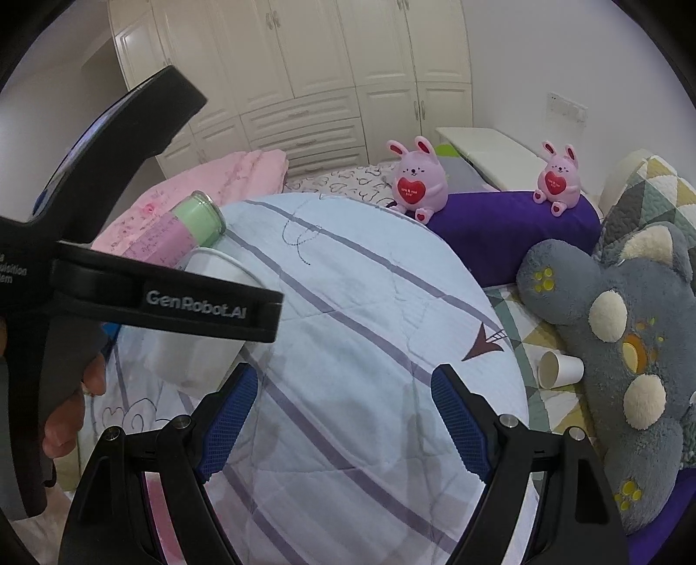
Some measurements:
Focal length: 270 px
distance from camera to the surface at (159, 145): 0.067 metres
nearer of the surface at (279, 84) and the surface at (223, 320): the surface at (223, 320)
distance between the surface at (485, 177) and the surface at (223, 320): 1.043 metres
